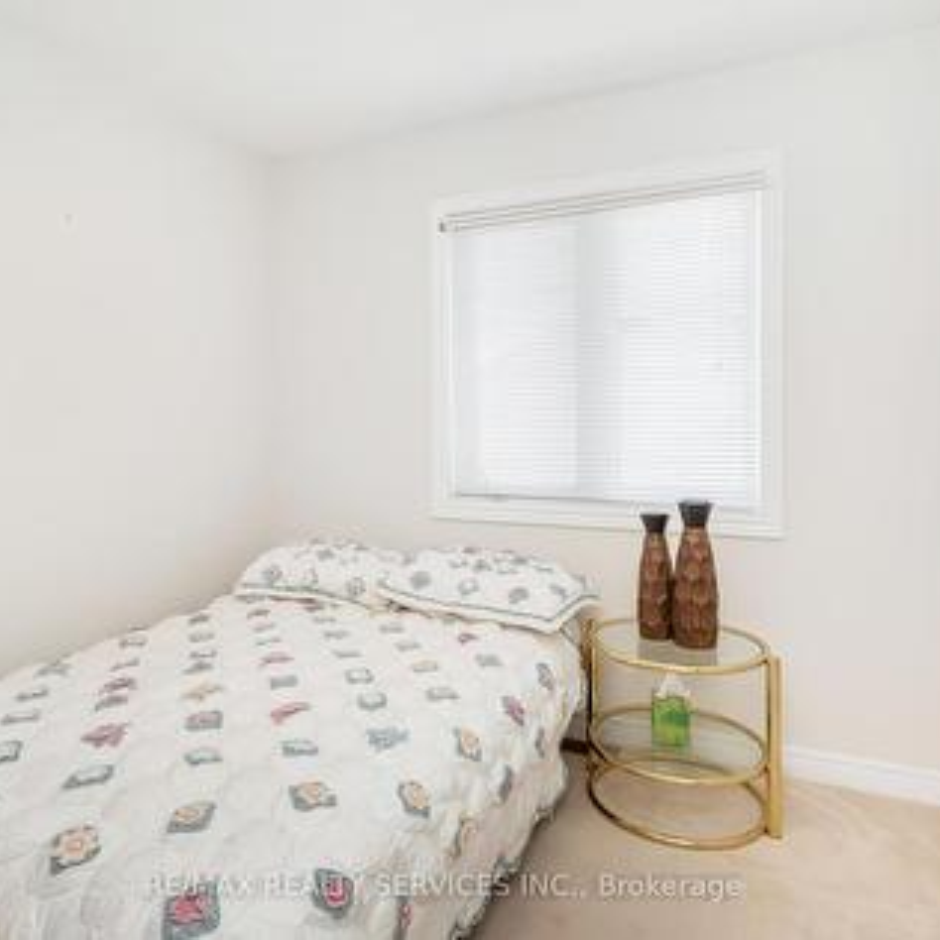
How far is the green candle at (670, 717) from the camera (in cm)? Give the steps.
Endpoints: (671, 674), (670, 751)
Real size ~ 25.0 cm
Size in the image = sqrt((671 - 670)**2 + (751 - 674)**2) = 77 px
Focal length ~ 700 px
Depth = focal length * real size / size in the image = 700 * 25.0 / 77 = 227.3 cm
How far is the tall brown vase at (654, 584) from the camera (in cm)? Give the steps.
Endpoints: (654, 512), (654, 641)
Real size ~ 39.5 cm
Size in the image = 641 - 512 = 129 px
Depth = focal length * real size / size in the image = 700 * 39.5 / 129 = 214.3 cm
